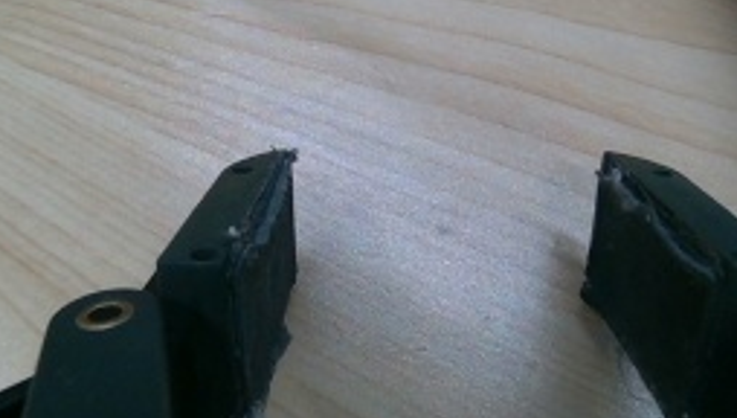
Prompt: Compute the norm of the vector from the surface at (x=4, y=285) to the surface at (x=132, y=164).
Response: About 30 millimeters.

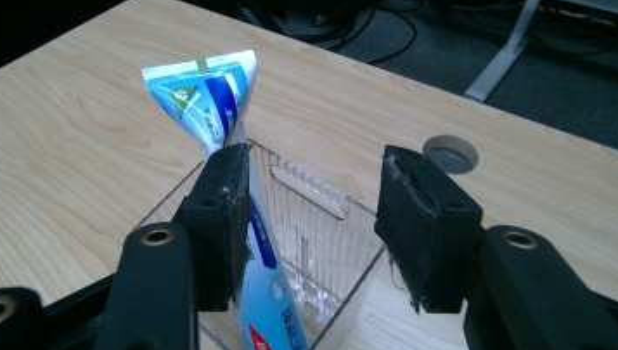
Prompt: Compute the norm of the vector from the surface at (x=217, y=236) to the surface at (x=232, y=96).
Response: About 124 millimeters.

